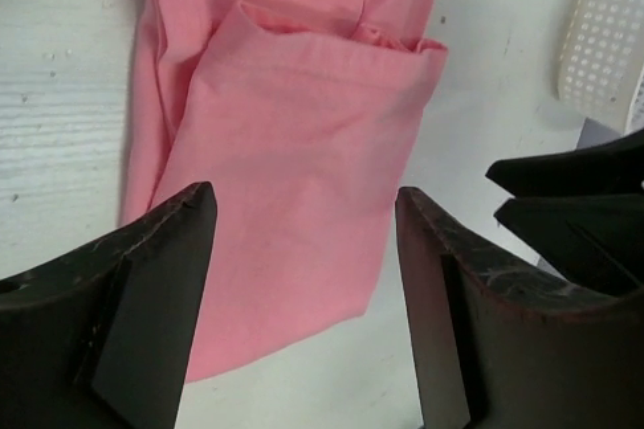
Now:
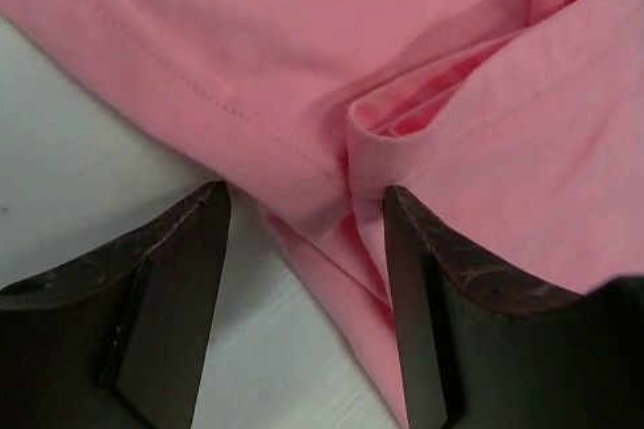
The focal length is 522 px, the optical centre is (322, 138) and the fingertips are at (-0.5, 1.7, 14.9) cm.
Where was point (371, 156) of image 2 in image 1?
[236, 31]
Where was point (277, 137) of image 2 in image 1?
out of view
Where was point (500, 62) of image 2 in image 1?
[322, 40]
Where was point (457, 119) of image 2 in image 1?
[287, 51]
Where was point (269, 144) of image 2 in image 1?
out of view
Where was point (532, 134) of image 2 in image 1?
[309, 99]
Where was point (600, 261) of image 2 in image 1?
[298, 208]
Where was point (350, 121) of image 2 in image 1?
[236, 6]
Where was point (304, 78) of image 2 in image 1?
out of view
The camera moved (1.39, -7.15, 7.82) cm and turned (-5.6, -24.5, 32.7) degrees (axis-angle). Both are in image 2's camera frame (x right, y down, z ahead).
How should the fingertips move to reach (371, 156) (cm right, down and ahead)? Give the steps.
Match in image 1: (236, 31)
Lens distortion: small
Without the rotation = (236, 31) rotated by (5.6, 24.5, -32.7) degrees = (391, -19)
Parallax in y = -19 - 156 = -175 px
Pixels from centre = -19 - 138 = -157 px
Depth = (focal length × move down - pixels from centre × move ahead) / parallax = (522 × (-7.15) - (-157) × 7.82) / (-175) = (-3732.3 - (-1227.74)) / (-175) = -2504.56 / (-175) = 14.3 cm
Right of the camera = (x - centre x) × depth / focal length = (371 - 322) × 14.3 / 522 = 1.3 cm
Down from the camera = (y - centre y) × depth / focal length = (156 - 138) × 14.3 / 522 = 0.5 cm
Offset = (right, down, depth) - fingertips = (1.3, 0.5, 14.3) - (-0.5, 1.7, 14.9) = (1.8, -1.2, -0.6) cm
Between the fingers? maybe
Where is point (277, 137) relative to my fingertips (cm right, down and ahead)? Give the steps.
Match in image 1: out of view, so can't triangulate
Estimated depth ≈ 14.8 cm
Right of the camera = (x - centre x) × depth / focal length = (277 - 322) × 14.8 / 522 = -1.3 cm
Down from the camera = (y - centre y) × depth / focal length = (137 - 138) × 14.8 / 522 = 0.0 cm
Offset = (right, down, depth) - fingertips = (-1.3, 0.0, 14.8) - (-0.5, 1.7, 14.9) = (-0.8, -1.7, -0.1) cm
Between the fingers? maybe
